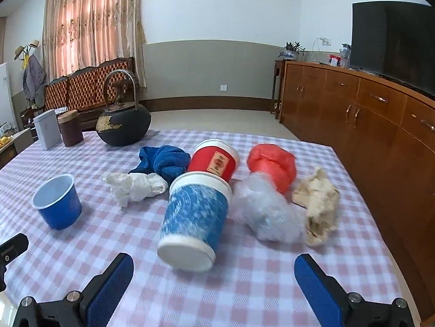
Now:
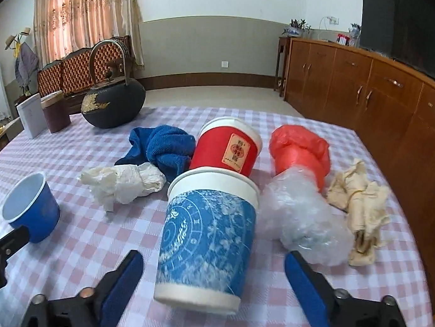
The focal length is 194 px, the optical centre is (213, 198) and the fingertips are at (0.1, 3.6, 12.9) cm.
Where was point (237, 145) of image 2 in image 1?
[219, 159]
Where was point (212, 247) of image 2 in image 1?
[195, 214]
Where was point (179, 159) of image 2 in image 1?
[178, 170]
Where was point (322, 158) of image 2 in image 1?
[288, 168]
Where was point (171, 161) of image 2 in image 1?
[172, 172]
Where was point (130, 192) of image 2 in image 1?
[141, 192]
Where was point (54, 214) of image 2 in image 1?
[78, 208]
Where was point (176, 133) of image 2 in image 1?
[176, 151]
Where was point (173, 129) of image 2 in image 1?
[174, 148]
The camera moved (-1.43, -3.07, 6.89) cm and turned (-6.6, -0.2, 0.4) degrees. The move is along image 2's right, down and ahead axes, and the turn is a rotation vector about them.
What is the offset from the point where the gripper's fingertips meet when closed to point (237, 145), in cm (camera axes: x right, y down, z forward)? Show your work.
Match in image 1: (219, 159)
Lens distortion: too large to triangulate
Estimated depth ≈ 17.2 cm
Right of the camera = (x − centre x) × depth ÷ focal length = (237 − 213) × 17.2 ÷ 194 = 2.1 cm
Down from the camera = (y − centre y) × depth ÷ focal length = (145 − 198) × 17.2 ÷ 194 = -4.7 cm
Offset = (right, down, depth) − fingertips = (2.1, -4.7, 17.2) − (0.1, 3.6, 12.9) = (2.0, -8.3, 4.3) cm
Between the fingers? no
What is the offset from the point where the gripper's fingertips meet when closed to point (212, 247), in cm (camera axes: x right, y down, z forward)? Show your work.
Match in image 1: (195, 214)
Lens distortion: small
Without the rotation = (195, 214) rotated by (6.6, 0.2, -0.4) degrees = (196, 192)
Parallax in y = 192 − 247 = -55 px
Pixels from centre = 192 − 198 = -6 px
Depth = (focal length × move down − pixels from centre × move ahead) ÷ parallax = (194 × (-3.07) − (-6) × 6.89) ÷ (-55) = (-595.58 − (-41.34)) ÷ (-55) = -554.24 ÷ (-55) = 10.1 cm
Right of the camera = (x − centre x) × depth ÷ focal length = (212 − 213) × 10.1 ÷ 194 = -0.1 cm
Down from the camera = (y − centre y) × depth ÷ focal length = (247 − 198) × 10.1 ÷ 194 = 2.6 cm
Offset = (right, down, depth) − fingertips = (-0.1, 2.6, 10.1) − (0.1, 3.6, 12.9) = (-0.2, -1.0, -2.8) cm
Between the fingers? maybe
